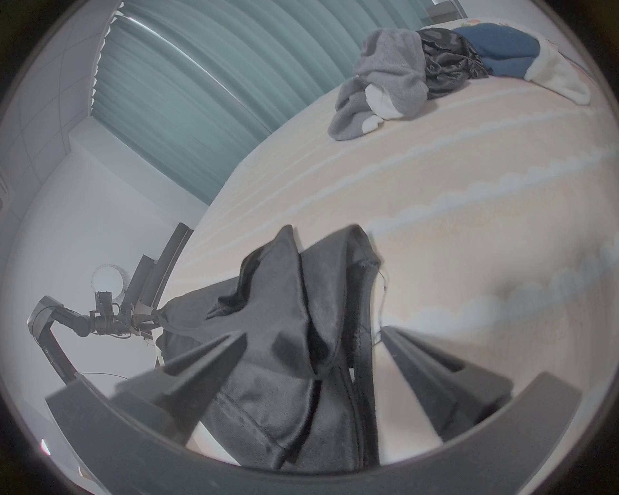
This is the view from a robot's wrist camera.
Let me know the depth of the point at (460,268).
7.6 centimetres.

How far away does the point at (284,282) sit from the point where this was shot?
15.0 centimetres.

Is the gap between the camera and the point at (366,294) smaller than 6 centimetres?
No.

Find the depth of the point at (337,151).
23.7 centimetres.

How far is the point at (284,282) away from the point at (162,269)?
249.3 centimetres.

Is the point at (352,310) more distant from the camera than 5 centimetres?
Yes.

